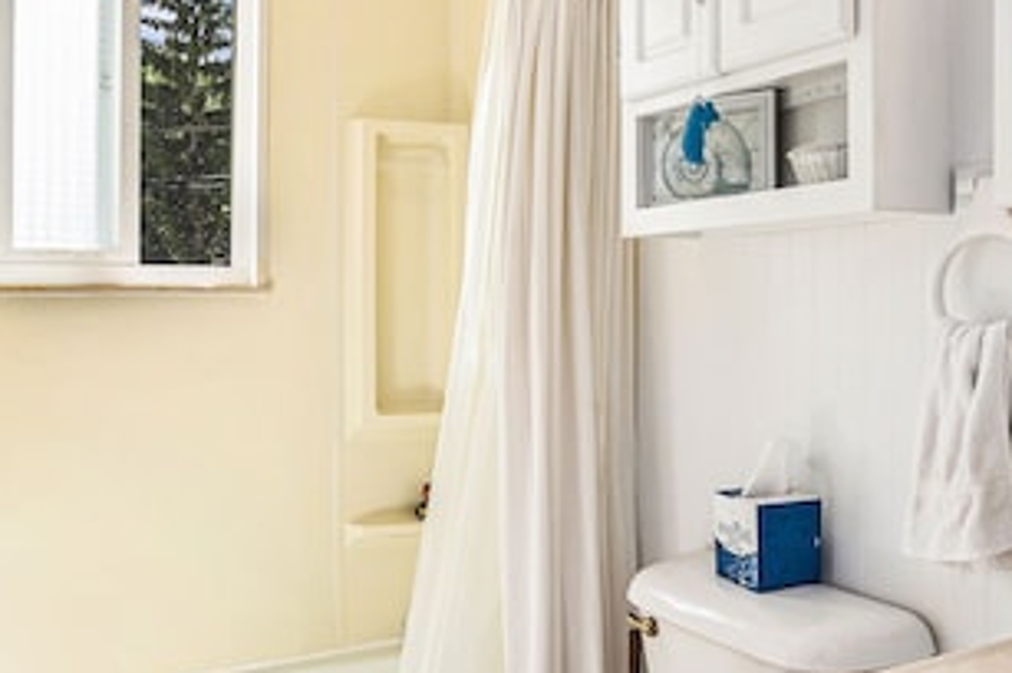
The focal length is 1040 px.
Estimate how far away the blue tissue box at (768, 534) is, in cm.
165.2
